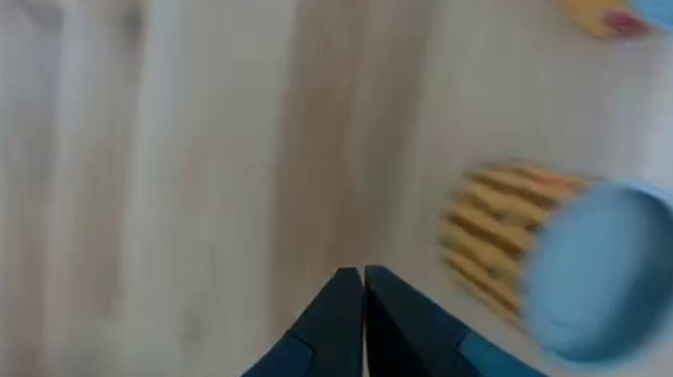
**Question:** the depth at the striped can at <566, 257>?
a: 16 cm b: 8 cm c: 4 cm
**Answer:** a

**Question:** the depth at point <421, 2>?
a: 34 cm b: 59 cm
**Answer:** a

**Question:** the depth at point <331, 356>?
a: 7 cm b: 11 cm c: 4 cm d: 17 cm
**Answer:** a

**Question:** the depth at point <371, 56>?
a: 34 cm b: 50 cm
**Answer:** a

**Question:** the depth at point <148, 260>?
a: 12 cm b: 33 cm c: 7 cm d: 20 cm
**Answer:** b

